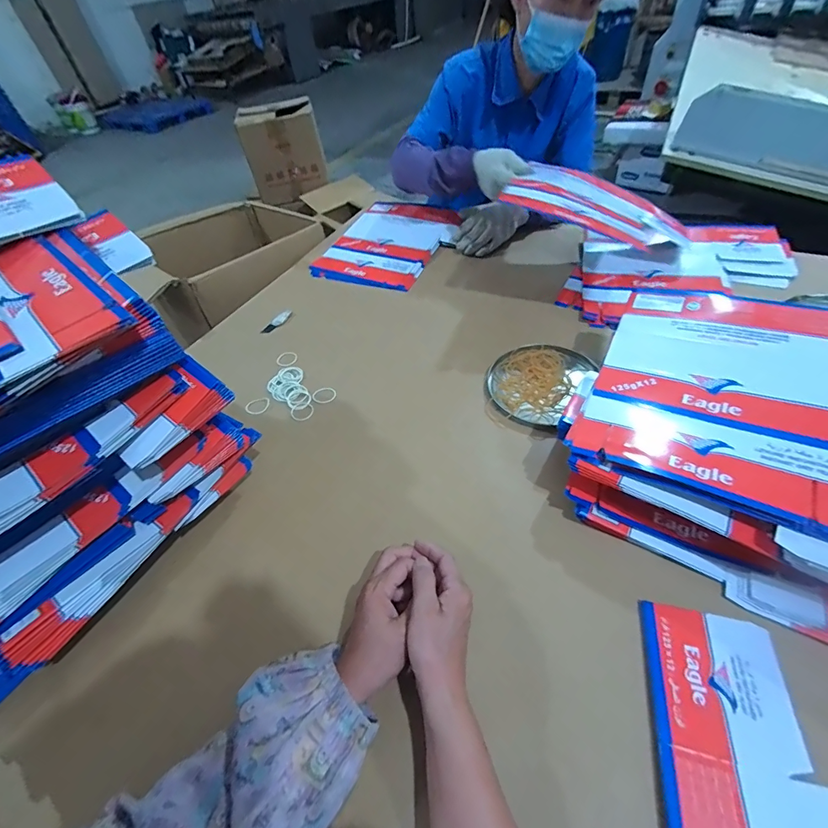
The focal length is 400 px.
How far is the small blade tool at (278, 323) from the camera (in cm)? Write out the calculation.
Opposite edges: (262, 333), (291, 311)
Actual size across the line of sight ≈ 7.2 cm
Apparent size = √((291 - 262)² + (333 - 311)²) = 36 px
Depth = focal length · actual size / apparent size = 400 · 7.2 / 36 = 80.0 cm
